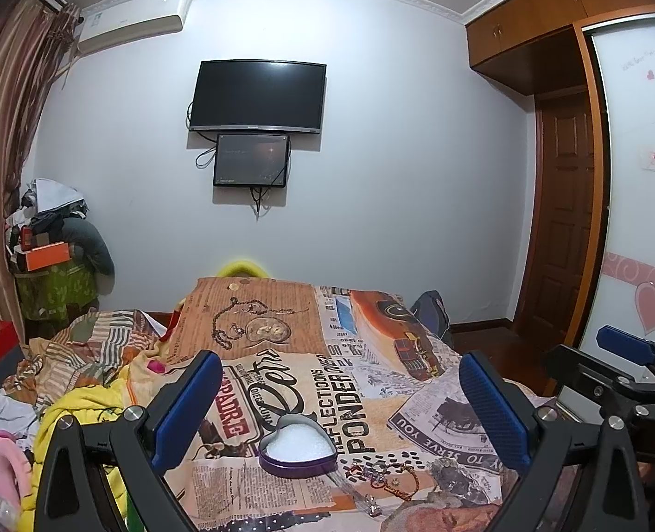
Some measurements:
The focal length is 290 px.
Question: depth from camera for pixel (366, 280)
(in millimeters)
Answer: Around 1773 millimeters.

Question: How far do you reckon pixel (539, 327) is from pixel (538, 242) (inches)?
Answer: Looks like 26.2 inches.

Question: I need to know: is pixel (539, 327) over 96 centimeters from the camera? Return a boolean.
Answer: true

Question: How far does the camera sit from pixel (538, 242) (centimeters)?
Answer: Somewhere near 176.4 centimeters.

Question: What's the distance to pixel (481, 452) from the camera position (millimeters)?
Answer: It's 308 millimeters away.

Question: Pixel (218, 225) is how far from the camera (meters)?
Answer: It's roughly 1.524 meters from the lens.

